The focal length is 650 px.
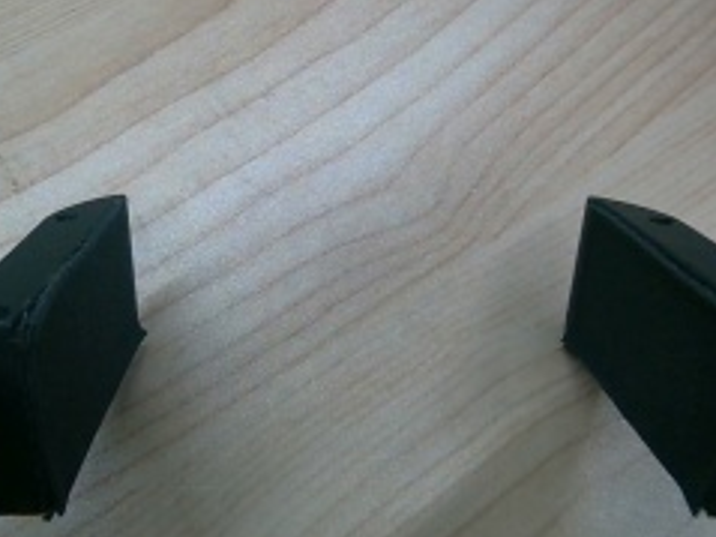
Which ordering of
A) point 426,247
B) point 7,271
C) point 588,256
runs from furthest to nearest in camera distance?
point 426,247
point 588,256
point 7,271

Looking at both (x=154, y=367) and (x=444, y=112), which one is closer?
(x=154, y=367)

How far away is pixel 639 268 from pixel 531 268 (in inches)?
1.36

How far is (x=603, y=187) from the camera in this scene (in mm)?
126

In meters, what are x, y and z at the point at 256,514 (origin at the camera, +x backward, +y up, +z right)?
(-0.098, -0.036, -0.015)

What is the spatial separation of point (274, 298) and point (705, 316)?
0.209ft

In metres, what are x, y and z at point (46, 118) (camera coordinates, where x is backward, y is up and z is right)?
(-0.121, 0.029, -0.061)

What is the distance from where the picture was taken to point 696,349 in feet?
0.25

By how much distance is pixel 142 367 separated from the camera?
0.10 m

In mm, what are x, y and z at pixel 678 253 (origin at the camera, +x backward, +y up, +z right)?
(-80, 2, 38)

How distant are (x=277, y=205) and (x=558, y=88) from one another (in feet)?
0.21

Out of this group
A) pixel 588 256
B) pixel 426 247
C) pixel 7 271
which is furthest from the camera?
pixel 426 247

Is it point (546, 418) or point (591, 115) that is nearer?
point (546, 418)

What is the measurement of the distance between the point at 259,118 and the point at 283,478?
0.218ft

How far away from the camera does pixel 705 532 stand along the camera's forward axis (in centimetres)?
10.4

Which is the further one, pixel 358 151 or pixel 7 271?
pixel 358 151

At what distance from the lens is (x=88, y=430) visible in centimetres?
7.3

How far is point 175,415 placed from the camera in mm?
102

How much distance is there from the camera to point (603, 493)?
10.4cm

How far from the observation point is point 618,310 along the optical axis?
0.289 ft

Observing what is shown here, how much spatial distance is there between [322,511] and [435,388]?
0.03m

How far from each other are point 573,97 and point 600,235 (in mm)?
53

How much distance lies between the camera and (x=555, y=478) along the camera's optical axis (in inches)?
4.12
